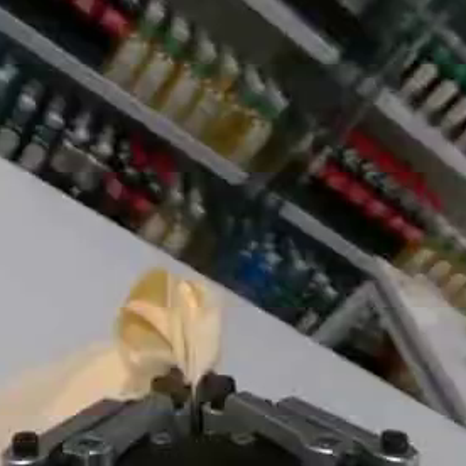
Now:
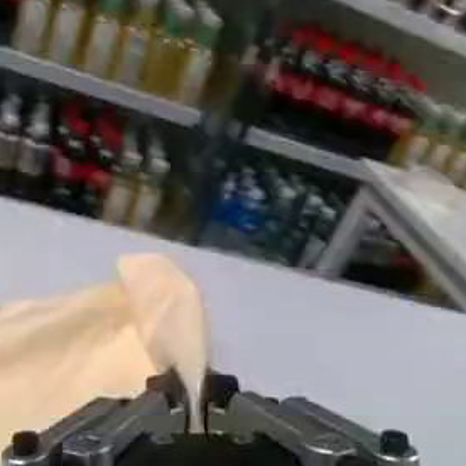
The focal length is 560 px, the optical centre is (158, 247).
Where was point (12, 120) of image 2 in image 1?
[83, 136]
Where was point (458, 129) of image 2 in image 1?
[460, 251]
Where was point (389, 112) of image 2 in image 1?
[406, 220]
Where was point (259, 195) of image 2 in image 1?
[275, 259]
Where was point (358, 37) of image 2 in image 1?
[395, 148]
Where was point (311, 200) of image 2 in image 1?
[318, 276]
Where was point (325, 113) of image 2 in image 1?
[351, 207]
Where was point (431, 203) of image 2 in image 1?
[424, 310]
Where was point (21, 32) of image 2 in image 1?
[115, 65]
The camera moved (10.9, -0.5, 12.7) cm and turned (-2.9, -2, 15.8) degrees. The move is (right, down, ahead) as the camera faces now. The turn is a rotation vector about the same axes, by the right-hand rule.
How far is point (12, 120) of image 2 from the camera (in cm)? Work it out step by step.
Same point in image 1: (83, 136)
Lens distortion: small
Without the rotation = (83, 136) rotated by (2.9, 2, -15.8) degrees = (71, 129)
Shift in x = 71 - 12 = 59 px
Pixels from centre = 71 - 158 = -87 px
Depth = (focal length · move right - pixels from centre · move ahead) / shift = (560 · 10.9 - (-87) · 12.7) / 59 = (6104 - (-1104.9)) / 59 = 7208.9 / 59 = 122.2 cm
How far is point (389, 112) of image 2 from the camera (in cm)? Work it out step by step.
Same point in image 1: (406, 220)
Lens distortion: small
Without the rotation = (406, 220) rotated by (2.9, 2, -15.8) degrees = (410, 120)
Shift in x = 410 - 389 = 21 px
Pixels from centre = 410 - 158 = 252 px
Depth = (focal length · move right - pixels from centre · move ahead) / shift = (560 · 10.9 - 252 · 12.7) / 21 = (6104 - 3200.4) / 21 = 2903.6 / 21 = 138.3 cm
